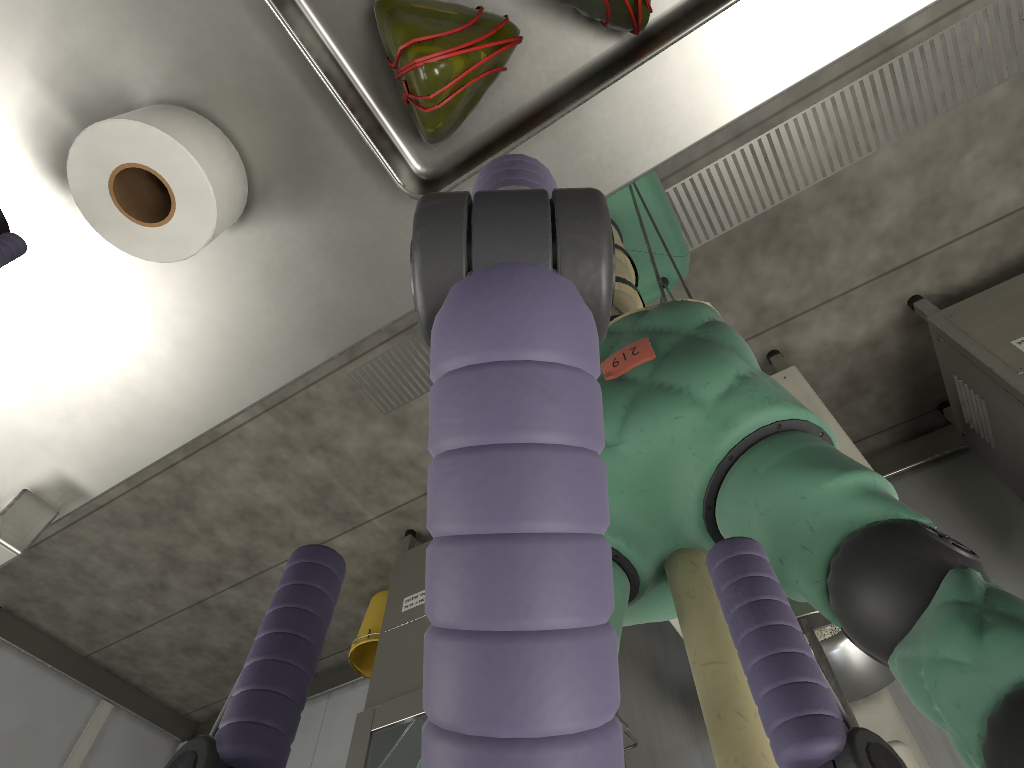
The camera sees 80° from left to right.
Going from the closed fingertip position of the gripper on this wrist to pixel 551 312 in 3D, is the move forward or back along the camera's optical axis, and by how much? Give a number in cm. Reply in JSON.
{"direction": "back", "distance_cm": 8.7}

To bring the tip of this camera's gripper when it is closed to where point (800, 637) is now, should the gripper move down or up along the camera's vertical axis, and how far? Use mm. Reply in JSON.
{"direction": "down", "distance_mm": 33}

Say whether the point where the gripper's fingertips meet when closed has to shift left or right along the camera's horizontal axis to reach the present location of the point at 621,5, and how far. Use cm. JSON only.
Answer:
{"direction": "right", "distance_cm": 5.1}

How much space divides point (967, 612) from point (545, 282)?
0.49 meters

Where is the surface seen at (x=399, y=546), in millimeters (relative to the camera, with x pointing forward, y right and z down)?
(2443, -454, 656)

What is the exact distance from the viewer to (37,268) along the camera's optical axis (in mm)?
415

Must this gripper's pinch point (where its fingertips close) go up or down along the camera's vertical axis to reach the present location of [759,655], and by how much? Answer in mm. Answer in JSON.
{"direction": "down", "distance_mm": 36}

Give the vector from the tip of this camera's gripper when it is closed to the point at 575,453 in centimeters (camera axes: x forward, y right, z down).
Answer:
(-8.9, 0.2, -1.2)

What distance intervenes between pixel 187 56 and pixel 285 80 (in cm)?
5.5

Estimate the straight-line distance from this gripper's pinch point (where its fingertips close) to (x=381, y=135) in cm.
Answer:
28.8

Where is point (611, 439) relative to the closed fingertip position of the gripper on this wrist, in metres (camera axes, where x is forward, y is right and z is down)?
(0.527, 0.106, 0.043)

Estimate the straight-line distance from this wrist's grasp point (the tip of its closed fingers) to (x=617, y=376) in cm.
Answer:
59.0

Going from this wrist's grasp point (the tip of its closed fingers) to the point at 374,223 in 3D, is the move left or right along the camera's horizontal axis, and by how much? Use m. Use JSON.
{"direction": "left", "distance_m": 0.093}

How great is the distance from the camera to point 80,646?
9.229 feet

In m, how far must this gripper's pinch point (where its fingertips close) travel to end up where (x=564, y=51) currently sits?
0.29

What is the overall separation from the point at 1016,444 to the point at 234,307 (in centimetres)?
190.8

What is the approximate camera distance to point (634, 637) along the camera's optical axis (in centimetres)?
217.9

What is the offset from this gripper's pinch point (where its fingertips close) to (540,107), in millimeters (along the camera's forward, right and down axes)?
(222, 14, -179)

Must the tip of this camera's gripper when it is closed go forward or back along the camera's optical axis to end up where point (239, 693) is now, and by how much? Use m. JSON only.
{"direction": "back", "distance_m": 0.018}

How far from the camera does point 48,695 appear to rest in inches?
105.46
